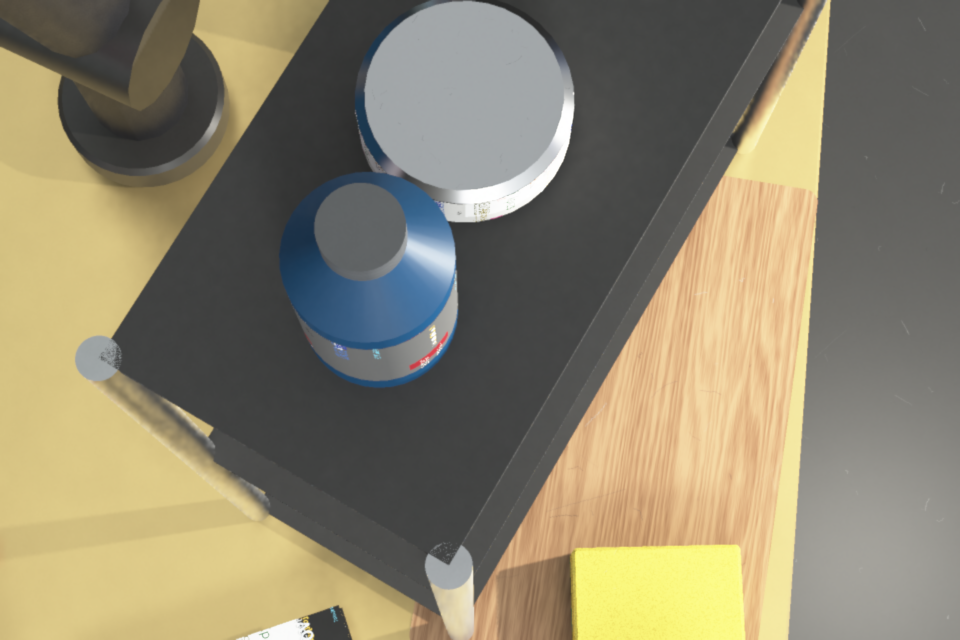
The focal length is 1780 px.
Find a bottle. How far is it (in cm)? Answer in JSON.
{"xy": [372, 277], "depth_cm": 58.6}
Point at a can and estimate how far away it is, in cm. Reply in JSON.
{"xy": [466, 105], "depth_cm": 68.4}
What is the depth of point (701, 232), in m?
1.251
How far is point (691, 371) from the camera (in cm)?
122.9
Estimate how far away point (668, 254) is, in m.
1.240
